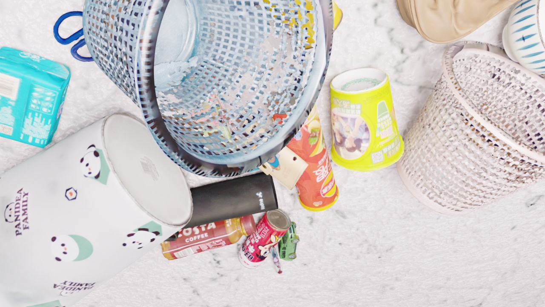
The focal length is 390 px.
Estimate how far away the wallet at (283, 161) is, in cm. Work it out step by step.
Opposite edges: (284, 114), (267, 174)
Physical span parallel to the image plane: about 9.7 cm
Span in pixels = sqrt((284 - 267)^2 + (174 - 114)^2) = 62 px
Depth = focal length * physical span / span in pixels = 390 * 9.7 / 62 = 61.0 cm
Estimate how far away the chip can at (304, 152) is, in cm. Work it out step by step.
Opposite edges: (316, 108), (262, 170)
Physical span parallel to the image plane: about 13.1 cm
Span in pixels = sqrt((316 - 262)^2 + (170 - 108)^2) = 82 px
Depth = focal length * physical span / span in pixels = 390 * 13.1 / 82 = 62.3 cm
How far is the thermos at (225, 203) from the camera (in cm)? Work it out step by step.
Opposite edges: (183, 227), (277, 207)
Physical span parallel to the image plane: about 16.8 cm
Span in pixels = sqrt((277 - 183)^2 + (227 - 207)^2) = 96 px
Depth = focal length * physical span / span in pixels = 390 * 16.8 / 96 = 68.2 cm
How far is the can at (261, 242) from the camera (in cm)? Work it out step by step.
Opposite edges: (284, 211), (243, 265)
Physical span parallel to the image plane: about 13.2 cm
Span in pixels = sqrt((284 - 243)^2 + (265 - 211)^2) = 68 px
Depth = focal length * physical span / span in pixels = 390 * 13.2 / 68 = 75.7 cm
